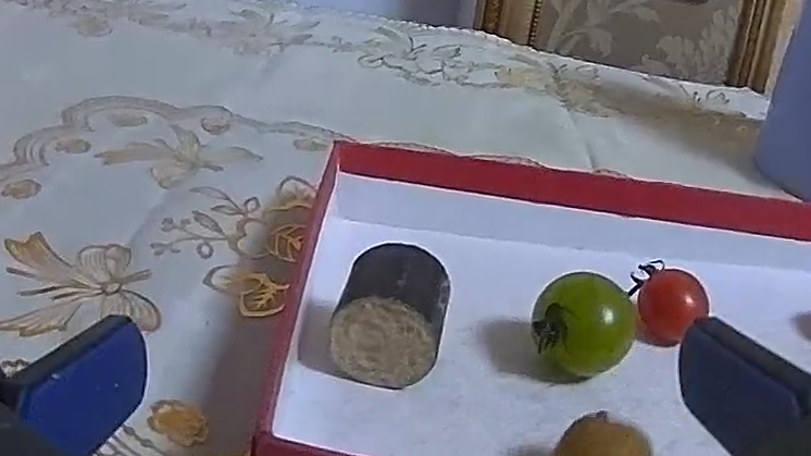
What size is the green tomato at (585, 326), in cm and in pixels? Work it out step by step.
Actual span ≈ 3.5 cm
Endpoints: (567, 273), (601, 373)
Apparent span = sqrt((601 - 567)^2 + (373 - 273)^2) = 106 px
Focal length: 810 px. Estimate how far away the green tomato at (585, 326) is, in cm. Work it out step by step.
Depth = focal length * actual span / apparent span = 810 * 3.5 / 106 = 26.7 cm
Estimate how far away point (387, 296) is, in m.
0.236
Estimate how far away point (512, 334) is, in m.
0.280
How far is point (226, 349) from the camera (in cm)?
24.8
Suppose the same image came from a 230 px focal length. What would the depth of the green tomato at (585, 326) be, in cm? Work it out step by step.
Depth = focal length * actual span / apparent span = 230 * 3.5 / 106 = 7.6 cm
